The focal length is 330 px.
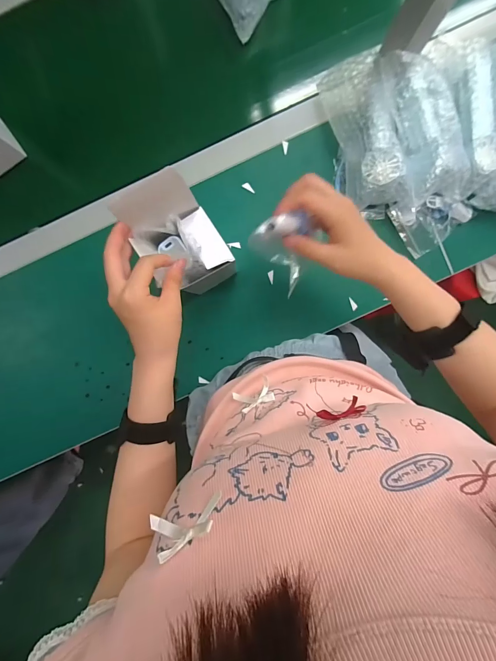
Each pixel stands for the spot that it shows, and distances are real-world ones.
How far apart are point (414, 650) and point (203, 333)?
45.1 centimetres

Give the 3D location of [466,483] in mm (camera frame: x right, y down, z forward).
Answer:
(109, 77, 165)

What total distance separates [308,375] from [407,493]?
0.519 ft

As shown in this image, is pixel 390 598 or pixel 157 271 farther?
pixel 157 271

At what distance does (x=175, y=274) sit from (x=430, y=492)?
27.1 cm

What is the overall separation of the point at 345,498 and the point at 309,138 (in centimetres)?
51.2

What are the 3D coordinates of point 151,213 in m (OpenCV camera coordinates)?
(-0.092, -0.111, 0.311)

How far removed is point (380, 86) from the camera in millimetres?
450

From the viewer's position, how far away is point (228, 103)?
0.93 m

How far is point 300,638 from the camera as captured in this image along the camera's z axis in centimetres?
11.6

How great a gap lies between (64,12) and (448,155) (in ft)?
2.86

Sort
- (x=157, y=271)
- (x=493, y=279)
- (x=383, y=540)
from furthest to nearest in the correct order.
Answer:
(x=493, y=279), (x=157, y=271), (x=383, y=540)

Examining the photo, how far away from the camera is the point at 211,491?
7.78 inches

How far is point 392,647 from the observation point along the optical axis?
11.8 centimetres

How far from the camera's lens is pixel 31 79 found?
29.59 inches

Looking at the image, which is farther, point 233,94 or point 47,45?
point 233,94

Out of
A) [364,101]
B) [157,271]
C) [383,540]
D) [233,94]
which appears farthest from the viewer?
[233,94]

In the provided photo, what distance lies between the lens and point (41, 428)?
0.74m

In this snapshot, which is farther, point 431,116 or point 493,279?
point 493,279

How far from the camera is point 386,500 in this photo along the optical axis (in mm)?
170

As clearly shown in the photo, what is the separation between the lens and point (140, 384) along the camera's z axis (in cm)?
33.4

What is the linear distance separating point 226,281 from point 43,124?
0.69 m

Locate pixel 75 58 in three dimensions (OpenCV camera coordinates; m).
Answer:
(-0.412, -0.650, 0.786)
